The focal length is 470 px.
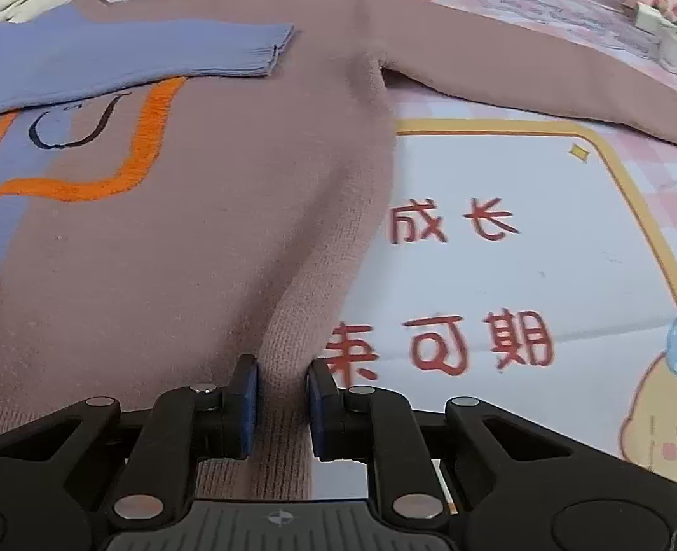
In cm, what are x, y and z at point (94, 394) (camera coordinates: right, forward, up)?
(-8.1, 14.1, -4.1)

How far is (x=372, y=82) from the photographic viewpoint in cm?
26.0

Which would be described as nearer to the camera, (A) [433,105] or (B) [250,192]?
(B) [250,192]

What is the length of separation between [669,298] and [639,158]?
0.107 m

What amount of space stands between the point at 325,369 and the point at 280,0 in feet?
1.064

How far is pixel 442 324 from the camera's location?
7.40 inches

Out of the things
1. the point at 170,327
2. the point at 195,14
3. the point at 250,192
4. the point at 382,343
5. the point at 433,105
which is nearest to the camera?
the point at 170,327

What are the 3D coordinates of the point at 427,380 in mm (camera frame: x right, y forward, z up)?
(34, 174, -39)

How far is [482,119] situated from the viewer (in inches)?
10.48

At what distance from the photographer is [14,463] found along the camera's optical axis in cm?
5.6

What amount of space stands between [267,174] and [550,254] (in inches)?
5.45

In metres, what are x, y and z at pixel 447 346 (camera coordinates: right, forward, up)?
(0.043, 0.182, -0.028)

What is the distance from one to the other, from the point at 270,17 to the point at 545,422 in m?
0.321

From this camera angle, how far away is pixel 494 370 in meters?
0.177

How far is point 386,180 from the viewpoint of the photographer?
0.213m

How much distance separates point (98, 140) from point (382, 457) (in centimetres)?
24.0

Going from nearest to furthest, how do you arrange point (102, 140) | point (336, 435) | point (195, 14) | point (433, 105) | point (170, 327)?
point (336, 435)
point (170, 327)
point (102, 140)
point (433, 105)
point (195, 14)

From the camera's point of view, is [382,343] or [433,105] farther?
[433,105]

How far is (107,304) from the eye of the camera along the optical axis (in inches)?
6.39

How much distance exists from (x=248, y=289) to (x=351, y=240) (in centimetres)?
4.5

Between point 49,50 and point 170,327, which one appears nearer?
point 170,327

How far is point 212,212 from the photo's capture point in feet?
0.644

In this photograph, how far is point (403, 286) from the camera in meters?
0.198
